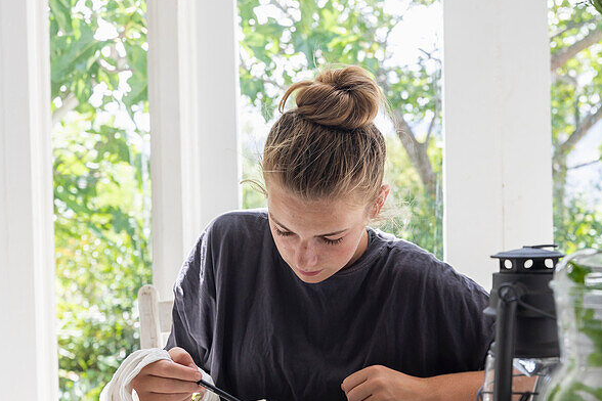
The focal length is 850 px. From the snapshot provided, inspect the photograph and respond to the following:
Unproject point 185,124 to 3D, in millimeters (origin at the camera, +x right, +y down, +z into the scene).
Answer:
(-277, -184, 2154)

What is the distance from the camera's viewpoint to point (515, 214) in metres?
2.06

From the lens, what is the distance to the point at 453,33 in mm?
2078

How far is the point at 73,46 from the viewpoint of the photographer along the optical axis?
2232 mm

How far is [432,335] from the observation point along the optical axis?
1.56 m

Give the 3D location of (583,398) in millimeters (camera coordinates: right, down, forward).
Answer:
(202, 142, 590)

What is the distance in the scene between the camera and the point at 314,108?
61.2 inches

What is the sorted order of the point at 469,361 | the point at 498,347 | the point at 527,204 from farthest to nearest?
the point at 527,204 > the point at 469,361 > the point at 498,347

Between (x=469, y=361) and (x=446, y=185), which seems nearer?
(x=469, y=361)

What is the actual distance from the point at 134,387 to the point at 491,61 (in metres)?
1.26

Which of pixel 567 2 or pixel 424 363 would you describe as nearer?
pixel 424 363

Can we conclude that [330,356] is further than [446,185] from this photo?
No

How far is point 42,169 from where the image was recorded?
7.18ft

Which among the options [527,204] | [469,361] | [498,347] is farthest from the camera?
[527,204]

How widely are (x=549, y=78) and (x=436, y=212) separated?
43cm

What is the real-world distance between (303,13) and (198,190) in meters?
0.51

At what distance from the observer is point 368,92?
5.17 feet

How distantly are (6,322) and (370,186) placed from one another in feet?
3.52

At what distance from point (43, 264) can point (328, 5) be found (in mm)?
945

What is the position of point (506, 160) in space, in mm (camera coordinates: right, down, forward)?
(501, -100, 2063)

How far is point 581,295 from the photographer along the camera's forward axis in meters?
0.61

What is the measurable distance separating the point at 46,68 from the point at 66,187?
0.29 m

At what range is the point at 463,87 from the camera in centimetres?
207
